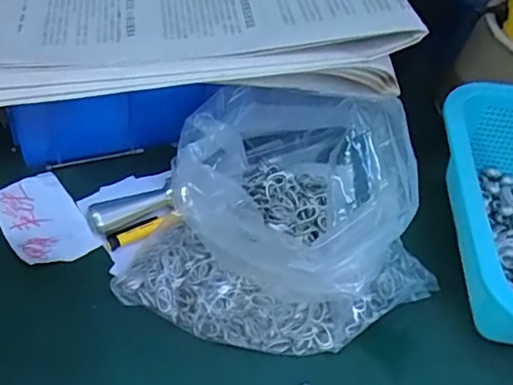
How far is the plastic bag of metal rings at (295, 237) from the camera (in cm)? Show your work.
Endpoints: (109, 286), (439, 286)
Actual span ~ 20.2 cm
Span in the image = 439 - 109 = 330 px
Focal length ~ 570 px
Depth = focal length * actual span / span in the image = 570 * 20.2 / 330 = 34.9 cm
